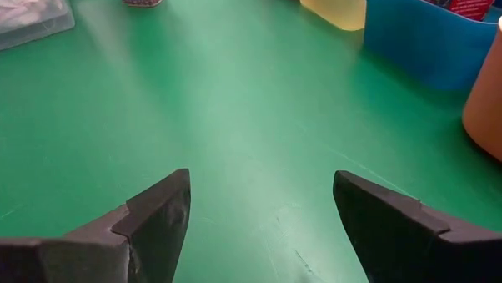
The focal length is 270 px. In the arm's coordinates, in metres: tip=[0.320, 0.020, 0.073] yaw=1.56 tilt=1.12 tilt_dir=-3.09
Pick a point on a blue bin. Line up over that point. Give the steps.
Blue bin: pixel (427, 39)
Spot straight below the gripper: (273, 250)
Gap right in the picture ≈ 0.141 m
Gap up in the picture ≈ 0.150 m
Picture right, in the arm's axes = (cos(yaw), sin(yaw)) = (cos(1.56), sin(1.56)) = (0.011, 1.000)
Picture up, in the arm's axes = (-sin(yaw), cos(yaw)) = (-1.000, 0.011)
Move = gap right * picture right + gap up * picture up = 0.141 * (0.011, 1.000) + 0.150 * (-1.000, 0.011) = (-0.148, 0.143) m
New position = tip + move = (0.320, 0.020) + (-0.148, 0.143) = (0.172, 0.163) m
Distance to move = sqrt((-0.148)^2 + 0.143^2) = 0.206 m
Already lined up (within 0.02 m)? 0.206 >= 0.02, so no
